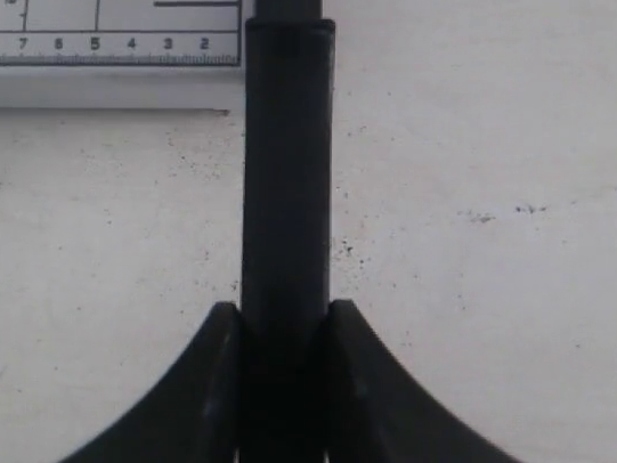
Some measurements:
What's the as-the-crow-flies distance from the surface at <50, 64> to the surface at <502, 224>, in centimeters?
The distance is about 14.3 cm.
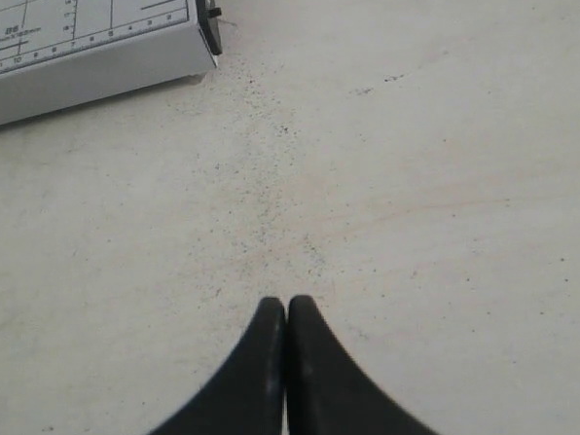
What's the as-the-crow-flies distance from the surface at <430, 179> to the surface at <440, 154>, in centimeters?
The distance is about 1.4 cm.
